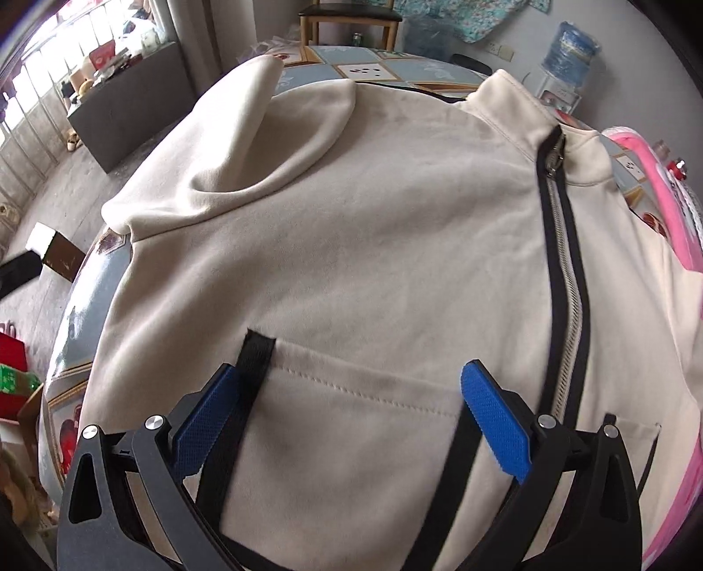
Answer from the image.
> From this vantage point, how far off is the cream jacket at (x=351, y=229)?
About 0.130 m.
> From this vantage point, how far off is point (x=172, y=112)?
About 0.850 m.
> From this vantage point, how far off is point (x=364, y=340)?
About 0.115 m.
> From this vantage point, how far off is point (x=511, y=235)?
About 0.144 m.
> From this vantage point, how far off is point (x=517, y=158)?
About 0.173 m.
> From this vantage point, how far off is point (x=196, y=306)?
About 0.114 m.
